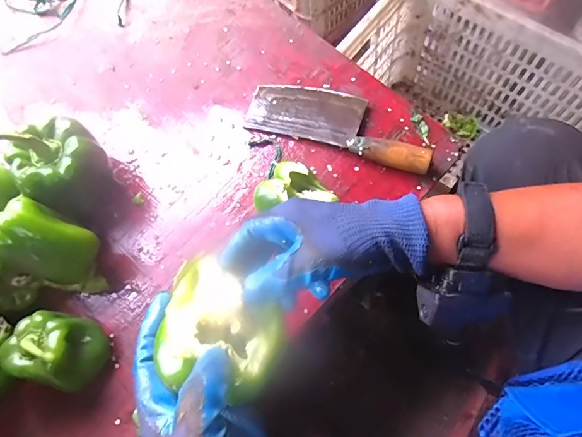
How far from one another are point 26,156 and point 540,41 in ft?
2.46

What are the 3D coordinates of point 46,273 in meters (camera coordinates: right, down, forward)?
(-0.251, 0.056, 0.419)

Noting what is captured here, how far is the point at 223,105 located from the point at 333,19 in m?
0.52

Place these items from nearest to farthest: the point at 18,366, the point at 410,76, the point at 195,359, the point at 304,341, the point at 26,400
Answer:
1. the point at 195,359
2. the point at 18,366
3. the point at 26,400
4. the point at 304,341
5. the point at 410,76

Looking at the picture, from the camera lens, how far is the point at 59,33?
23.42 inches

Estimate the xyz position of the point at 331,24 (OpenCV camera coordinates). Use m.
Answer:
(0.098, -0.457, 0.908)

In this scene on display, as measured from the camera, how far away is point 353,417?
714 millimetres

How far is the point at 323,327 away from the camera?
773 mm

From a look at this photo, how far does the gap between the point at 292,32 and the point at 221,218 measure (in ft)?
0.95

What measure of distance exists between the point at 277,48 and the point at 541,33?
17.10 inches

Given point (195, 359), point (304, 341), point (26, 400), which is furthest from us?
point (304, 341)

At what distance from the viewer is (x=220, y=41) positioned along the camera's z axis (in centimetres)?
56.6

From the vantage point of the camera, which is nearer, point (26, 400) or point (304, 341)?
point (26, 400)

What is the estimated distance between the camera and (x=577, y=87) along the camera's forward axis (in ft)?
2.04

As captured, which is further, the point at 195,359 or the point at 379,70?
the point at 379,70

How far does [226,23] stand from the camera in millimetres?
575

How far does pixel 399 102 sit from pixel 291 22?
0.20 meters

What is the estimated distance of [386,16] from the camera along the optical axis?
665mm

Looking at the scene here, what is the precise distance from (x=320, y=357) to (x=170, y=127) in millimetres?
501

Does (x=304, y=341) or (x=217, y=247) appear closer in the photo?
(x=217, y=247)

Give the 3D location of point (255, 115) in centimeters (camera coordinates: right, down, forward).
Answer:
(-4.7, -13.8, 52.1)

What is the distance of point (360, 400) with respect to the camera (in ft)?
2.40

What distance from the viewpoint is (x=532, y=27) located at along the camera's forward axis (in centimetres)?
60.3
